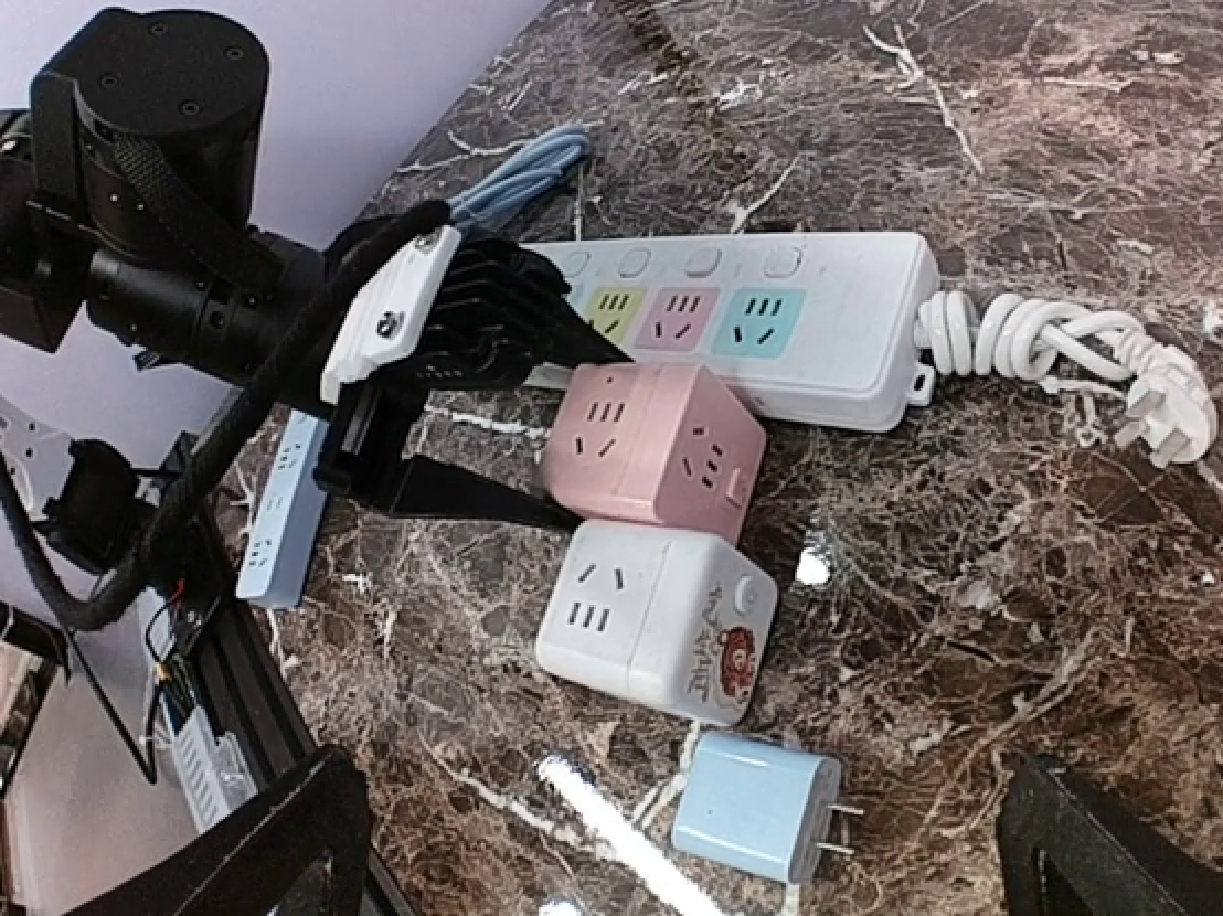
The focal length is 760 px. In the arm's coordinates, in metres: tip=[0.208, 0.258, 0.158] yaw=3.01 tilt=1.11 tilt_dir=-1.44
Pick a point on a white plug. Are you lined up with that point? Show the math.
White plug: at (658, 614)
Going straight down, the gripper lands at: (921, 829)
Gap right in the image ≈ -0.061 m
Gap up in the image ≈ 0.068 m
Image right, in the arm's axes = (cos(yaw), sin(yaw)) = (cos(3.01), sin(3.01)) = (-0.991, 0.131)
Image up, in the arm's axes = (-sin(yaw), cos(yaw)) = (-0.131, -0.991)
Move = gap right * image right + gap up * image up = -0.061 * (-0.991, 0.131) + 0.068 * (-0.131, -0.991) = (0.052, -0.075) m
Goal = tip + move = (0.208, 0.258) + (0.052, -0.075) = (0.260, 0.183) m
Distance to move = sqrt(0.052^2 + (-0.075)^2) = 0.091 m
Lined up (within 0.02 m)? 0.091 >= 0.02, so no
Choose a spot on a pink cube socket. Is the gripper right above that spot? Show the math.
Pink cube socket: at (654, 444)
Going straight down, the gripper lands at: (921, 829)
Gap right in the image ≈ -0.062 m
Gap up in the image ≈ 0.127 m
Image right, in the arm's axes = (cos(yaw), sin(yaw)) = (cos(3.01), sin(3.01)) = (-0.991, 0.131)
Image up, in the arm's axes = (-sin(yaw), cos(yaw)) = (-0.131, -0.991)
Move = gap right * image right + gap up * image up = -0.062 * (-0.991, 0.131) + 0.127 * (-0.131, -0.991) = (0.045, -0.134) m
Goal = tip + move = (0.208, 0.258) + (0.045, -0.134) = (0.253, 0.124) m
Distance to move = sqrt(0.045^2 + (-0.134)^2) = 0.141 m
Lined up (within 0.02 m)? 0.141 >= 0.02, so no
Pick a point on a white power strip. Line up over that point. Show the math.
White power strip: at (802, 318)
Going straight down, the gripper lands at: (921, 829)
Gap right in the image ≈ -0.014 m
Gap up in the image ≈ 0.187 m
Image right, in the arm's axes = (cos(yaw), sin(yaw)) = (cos(3.01), sin(3.01)) = (-0.991, 0.131)
Image up, in the arm's axes = (-sin(yaw), cos(yaw)) = (-0.131, -0.991)
Move = gap right * image right + gap up * image up = -0.014 * (-0.991, 0.131) + 0.187 * (-0.131, -0.991) = (-0.011, -0.187) m
Goal = tip + move = (0.208, 0.258) + (-0.011, -0.187) = (0.197, 0.071) m
Distance to move = sqrt((-0.011)^2 + (-0.187)^2) = 0.187 m
Lined up to begin with (within 0.02 m)? 0.187 >= 0.02, so no
